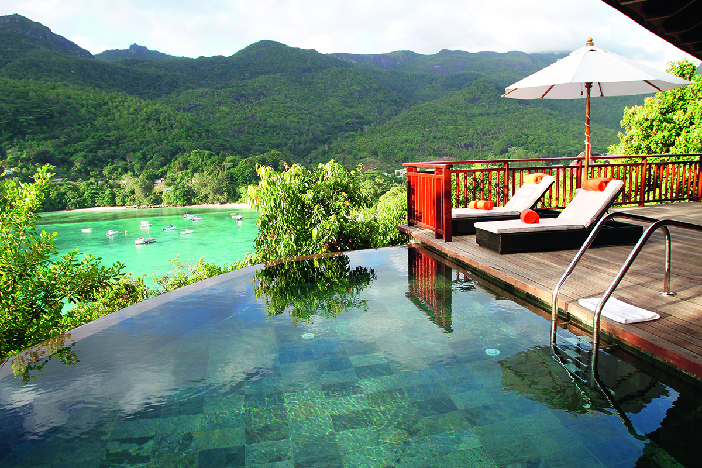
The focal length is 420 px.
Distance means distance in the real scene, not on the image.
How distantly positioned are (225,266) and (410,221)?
370 inches

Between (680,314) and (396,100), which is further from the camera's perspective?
(396,100)

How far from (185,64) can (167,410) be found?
84.3m

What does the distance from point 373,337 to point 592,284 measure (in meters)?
1.96

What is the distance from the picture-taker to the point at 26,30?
73250 mm

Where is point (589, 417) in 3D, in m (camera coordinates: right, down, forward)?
(1.18, 0.91, 2.06)

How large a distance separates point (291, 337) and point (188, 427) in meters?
1.11

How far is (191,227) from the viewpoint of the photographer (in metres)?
57.8

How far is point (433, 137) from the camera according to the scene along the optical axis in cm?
4747

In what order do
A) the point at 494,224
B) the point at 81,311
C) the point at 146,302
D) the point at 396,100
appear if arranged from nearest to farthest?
the point at 146,302, the point at 494,224, the point at 81,311, the point at 396,100

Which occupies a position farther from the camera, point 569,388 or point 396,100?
point 396,100

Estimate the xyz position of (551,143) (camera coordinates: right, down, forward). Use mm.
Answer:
(18477, -8364, 38188)

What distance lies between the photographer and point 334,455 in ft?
6.29

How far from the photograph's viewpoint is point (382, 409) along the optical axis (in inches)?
87.5

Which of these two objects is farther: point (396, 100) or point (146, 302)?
point (396, 100)

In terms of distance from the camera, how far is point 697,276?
143 inches

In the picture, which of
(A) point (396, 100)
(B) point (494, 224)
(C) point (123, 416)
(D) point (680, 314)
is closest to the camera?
(C) point (123, 416)

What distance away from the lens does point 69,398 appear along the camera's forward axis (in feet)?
7.98

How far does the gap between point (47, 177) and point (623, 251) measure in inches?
260

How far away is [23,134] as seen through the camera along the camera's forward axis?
48562 millimetres

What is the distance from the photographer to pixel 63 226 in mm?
55125

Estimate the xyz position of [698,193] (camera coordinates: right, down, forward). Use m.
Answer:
(6.95, -0.81, 8.31)

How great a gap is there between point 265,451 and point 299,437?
0.57 ft
